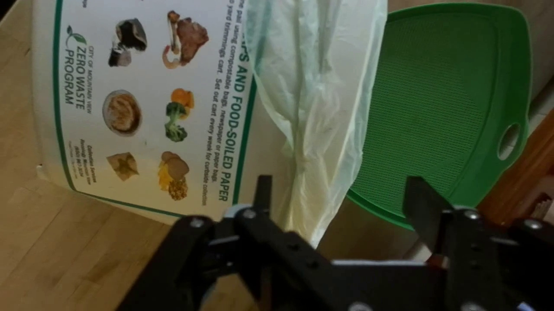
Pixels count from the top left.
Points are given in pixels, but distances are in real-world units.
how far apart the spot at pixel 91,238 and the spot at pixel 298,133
13.0 inches

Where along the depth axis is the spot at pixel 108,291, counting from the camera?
16.5 inches

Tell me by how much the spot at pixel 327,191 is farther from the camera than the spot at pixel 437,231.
2.6 inches

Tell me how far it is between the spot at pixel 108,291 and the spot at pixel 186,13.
15.2 inches

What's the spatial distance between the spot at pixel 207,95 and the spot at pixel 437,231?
5.8 inches

